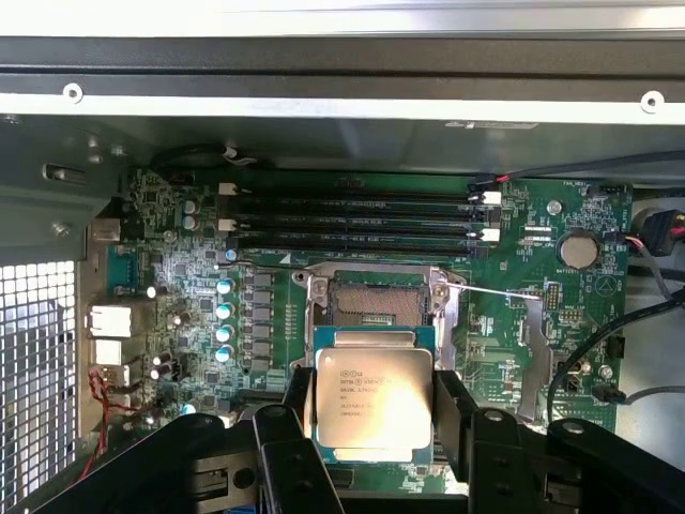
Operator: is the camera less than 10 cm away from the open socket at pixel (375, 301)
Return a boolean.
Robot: false
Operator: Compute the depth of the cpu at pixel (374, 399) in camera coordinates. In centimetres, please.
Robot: approximately 14.1 cm
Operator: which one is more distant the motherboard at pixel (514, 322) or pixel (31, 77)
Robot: the motherboard at pixel (514, 322)
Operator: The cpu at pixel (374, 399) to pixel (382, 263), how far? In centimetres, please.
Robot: approximately 12.0 cm
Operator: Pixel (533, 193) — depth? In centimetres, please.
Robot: approximately 24.5 cm
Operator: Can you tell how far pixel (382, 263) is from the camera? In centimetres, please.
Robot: approximately 25.2 cm
